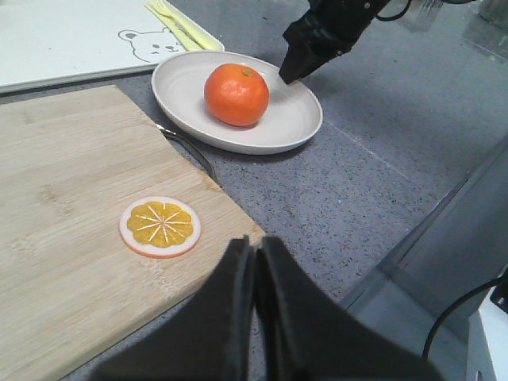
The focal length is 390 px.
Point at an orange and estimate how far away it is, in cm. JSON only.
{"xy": [236, 94], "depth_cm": 40.2}
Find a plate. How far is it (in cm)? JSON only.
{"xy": [291, 119], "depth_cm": 47.5}
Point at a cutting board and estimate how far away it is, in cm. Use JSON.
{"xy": [83, 154], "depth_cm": 32.7}
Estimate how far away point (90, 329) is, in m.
0.229
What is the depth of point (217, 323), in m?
0.072
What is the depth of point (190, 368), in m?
0.058
